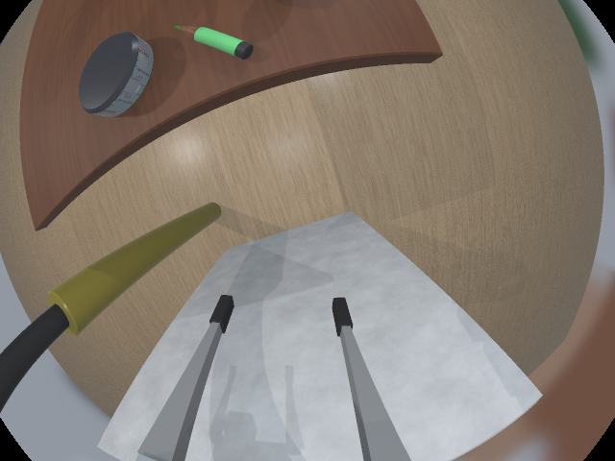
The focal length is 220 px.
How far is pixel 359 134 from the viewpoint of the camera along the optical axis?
3.059ft

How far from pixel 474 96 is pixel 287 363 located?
4.932 ft

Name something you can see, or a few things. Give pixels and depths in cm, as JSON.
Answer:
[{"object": "marker", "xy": [219, 40], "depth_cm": 12.5}, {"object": "can", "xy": [120, 77], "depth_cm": 10.7}]

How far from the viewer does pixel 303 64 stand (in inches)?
5.85

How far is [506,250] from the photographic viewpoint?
115.6cm

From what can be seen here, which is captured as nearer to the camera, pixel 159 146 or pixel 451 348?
pixel 451 348

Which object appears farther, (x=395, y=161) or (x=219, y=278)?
(x=395, y=161)

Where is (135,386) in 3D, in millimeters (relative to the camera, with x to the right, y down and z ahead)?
(-343, 311, 272)

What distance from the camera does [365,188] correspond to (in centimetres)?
100.3

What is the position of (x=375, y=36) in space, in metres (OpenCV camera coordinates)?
(0.061, -0.175, 0.141)

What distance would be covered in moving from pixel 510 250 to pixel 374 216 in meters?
1.196

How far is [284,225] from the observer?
103.3 cm

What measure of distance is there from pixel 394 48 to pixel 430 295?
1.203ft

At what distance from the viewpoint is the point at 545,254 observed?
1.215m

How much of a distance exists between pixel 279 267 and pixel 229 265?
0.261 m

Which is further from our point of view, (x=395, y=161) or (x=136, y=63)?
(x=395, y=161)

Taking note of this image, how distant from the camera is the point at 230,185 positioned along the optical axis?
969 millimetres

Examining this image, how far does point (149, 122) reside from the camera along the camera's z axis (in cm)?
15.2
